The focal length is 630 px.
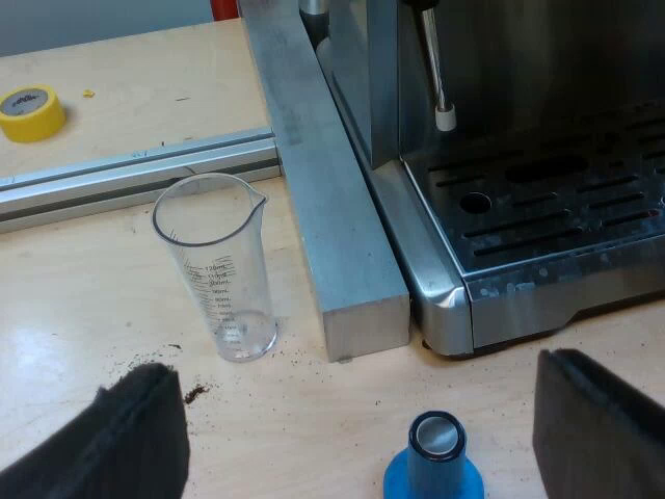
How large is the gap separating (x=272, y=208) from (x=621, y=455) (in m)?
0.411

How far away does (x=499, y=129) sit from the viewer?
429 millimetres

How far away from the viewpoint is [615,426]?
3.46 inches

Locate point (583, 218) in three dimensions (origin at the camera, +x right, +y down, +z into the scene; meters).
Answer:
(0.142, -0.027, 0.372)

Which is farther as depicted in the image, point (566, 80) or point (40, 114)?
point (40, 114)

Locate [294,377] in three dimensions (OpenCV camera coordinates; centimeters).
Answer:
(-2.8, 6.8, 37.8)

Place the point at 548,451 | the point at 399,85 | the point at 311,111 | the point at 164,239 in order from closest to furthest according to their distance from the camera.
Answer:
the point at 548,451, the point at 164,239, the point at 399,85, the point at 311,111

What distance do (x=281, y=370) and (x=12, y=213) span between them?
0.825 feet

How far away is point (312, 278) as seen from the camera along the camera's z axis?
0.365 meters

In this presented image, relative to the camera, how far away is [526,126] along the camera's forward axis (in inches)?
17.05

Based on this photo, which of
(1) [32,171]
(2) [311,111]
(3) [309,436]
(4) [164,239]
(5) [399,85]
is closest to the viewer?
(4) [164,239]

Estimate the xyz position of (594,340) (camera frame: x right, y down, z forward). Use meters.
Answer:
(0.152, 0.045, 0.379)

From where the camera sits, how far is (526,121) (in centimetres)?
43.0

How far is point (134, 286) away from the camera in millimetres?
435

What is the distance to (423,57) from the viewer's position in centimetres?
37.8

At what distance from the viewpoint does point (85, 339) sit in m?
0.408

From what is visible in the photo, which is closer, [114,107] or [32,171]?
[32,171]

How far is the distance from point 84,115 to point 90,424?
54.0 cm

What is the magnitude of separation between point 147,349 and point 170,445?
0.302 m

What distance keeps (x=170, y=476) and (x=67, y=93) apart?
57.4cm

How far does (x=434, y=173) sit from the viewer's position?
41.2cm

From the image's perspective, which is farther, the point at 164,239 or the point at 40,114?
the point at 40,114

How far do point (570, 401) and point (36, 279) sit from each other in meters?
0.427
